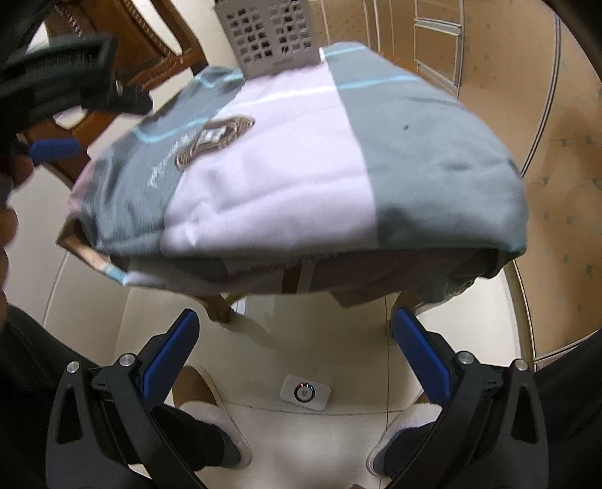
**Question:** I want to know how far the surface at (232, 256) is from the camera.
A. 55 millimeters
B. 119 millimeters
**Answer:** B.

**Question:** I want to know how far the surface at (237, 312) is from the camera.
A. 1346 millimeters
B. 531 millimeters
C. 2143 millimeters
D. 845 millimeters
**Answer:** B.

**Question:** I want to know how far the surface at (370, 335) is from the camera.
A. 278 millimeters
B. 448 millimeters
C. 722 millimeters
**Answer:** B.

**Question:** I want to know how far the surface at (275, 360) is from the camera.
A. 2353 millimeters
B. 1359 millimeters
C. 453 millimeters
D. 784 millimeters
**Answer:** C.

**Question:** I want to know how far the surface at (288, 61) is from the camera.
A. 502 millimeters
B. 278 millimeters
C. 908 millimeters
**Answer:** B.

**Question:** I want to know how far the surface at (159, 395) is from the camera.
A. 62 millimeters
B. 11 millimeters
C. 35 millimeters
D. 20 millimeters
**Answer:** A.

